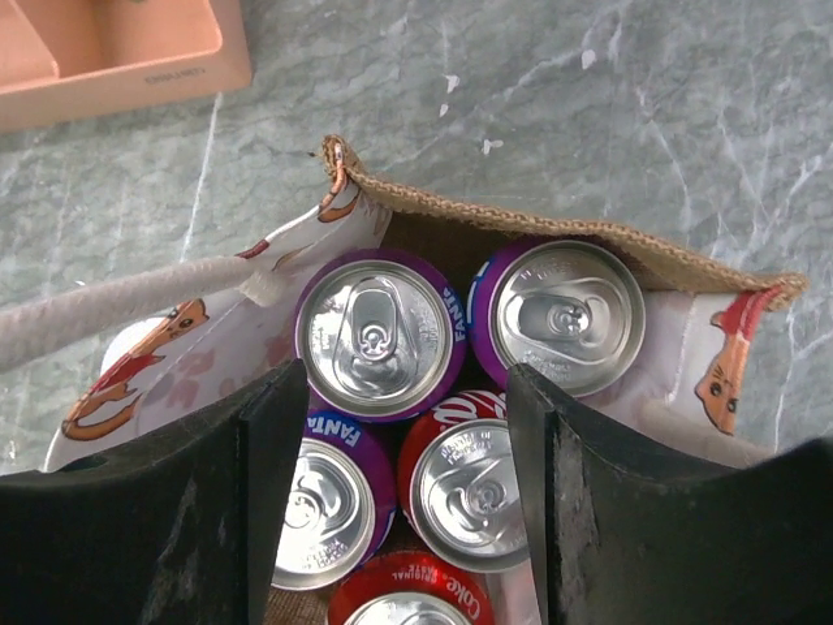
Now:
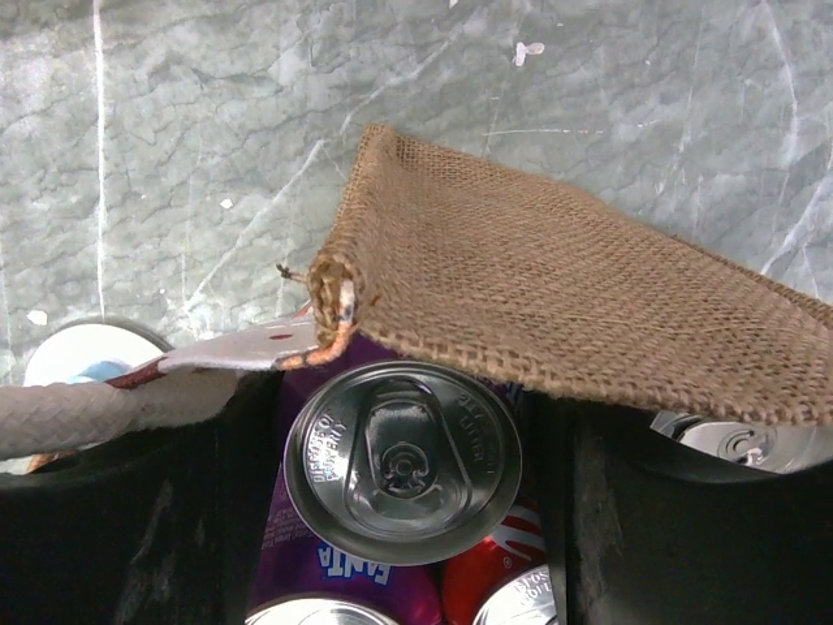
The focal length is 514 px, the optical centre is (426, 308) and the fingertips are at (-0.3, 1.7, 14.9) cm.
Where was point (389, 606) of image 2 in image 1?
[355, 458]
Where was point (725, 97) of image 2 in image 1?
[633, 180]
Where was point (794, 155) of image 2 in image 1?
[691, 223]
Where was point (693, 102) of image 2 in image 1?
[610, 182]
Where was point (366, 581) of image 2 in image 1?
[339, 441]
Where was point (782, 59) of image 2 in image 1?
[671, 157]
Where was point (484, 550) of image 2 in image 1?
[428, 422]
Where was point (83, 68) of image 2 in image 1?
[199, 144]
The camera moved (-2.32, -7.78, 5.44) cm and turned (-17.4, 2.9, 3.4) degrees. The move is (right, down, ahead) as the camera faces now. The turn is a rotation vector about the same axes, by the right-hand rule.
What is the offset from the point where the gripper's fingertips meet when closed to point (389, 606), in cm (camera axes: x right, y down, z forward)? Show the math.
Same point in image 1: (355, 458)
Lens distortion: small
Corrected for the turn = (355, 458) rotated by (17.4, -2.9, -3.4) degrees = (336, 303)
Shift in y = 303 − 606 = -303 px
Pixels from centre = 303 − 308 = -5 px
Depth = (focal length × move down − pixels from centre × move ahead) / shift = (514 × (-7.78) − (-5) × 5.44) / (-303) = (-3998.92 − (-27.2)) / (-303) = -3971.72 / (-303) = 13.1 cm
Right of the camera = (x − centre x) × depth / focal length = (389 − 426) × 13.1 / 514 = -0.9 cm
Down from the camera = (y − centre y) × depth / focal length = (606 − 308) × 13.1 / 514 = 7.6 cm
From the fingertips = (right, down, depth) − fingertips = (-0.9, 7.6, 13.1) − (-0.3, 1.7, 14.9) = (-0.6, 5.9, -1.8) cm
Between the fingers? no
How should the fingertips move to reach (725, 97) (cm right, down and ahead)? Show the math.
Same point in image 1: (633, 180)
Lens distortion: small
Corrected for the turn = (633, 180) rotated by (17.4, -2.9, -3.4) degrees = (616, -14)
Shift in y = -14 − 97 = -111 px
Pixels from centre = -14 − 308 = -322 px
Depth = (focal length × move down − pixels from centre × move ahead) / shift = (514 × (-7.78) − (-322) × 5.44) / (-111) = (-3998.92 − (-1751.68)) / (-111) = -2247.24 / (-111) = 20.2 cm
Right of the camera ≈ 11.9 cm
Down from the camera ≈ -8.5 cm
From the fingertips = (right, down, depth) − fingertips = (11.9, -8.5, 20.2) − (-0.3, 1.7, 14.9) = (12.2, -10.2, 5.3) cm
Between the fingers? no
